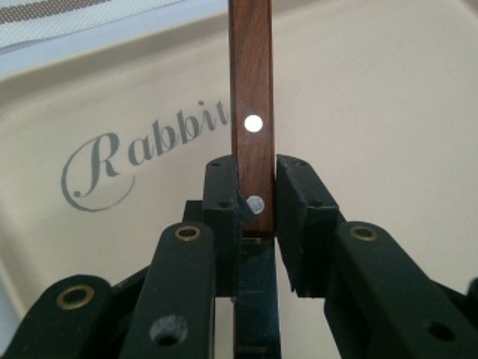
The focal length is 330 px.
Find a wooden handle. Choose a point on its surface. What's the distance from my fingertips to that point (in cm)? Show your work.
Where the fingertips would meet: pixel (251, 185), depth ≈ 11.2 cm
Wooden handle: pixel (245, 139), depth ≈ 9.7 cm
Forward = object depth - fingertip depth = 9.7 - 11.2 = -1.5 cm
Right of the fingertips ≈ -0.3 cm
Down from the fingertips ≈ -1.4 cm
Straight-line distance = √(forward² + right² + down²) = √((-1.5)² + (-0.3)² + (-1.4)²) = 2.1 cm
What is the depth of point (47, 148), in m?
0.135
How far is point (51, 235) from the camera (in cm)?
12.3
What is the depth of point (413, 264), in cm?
6.3
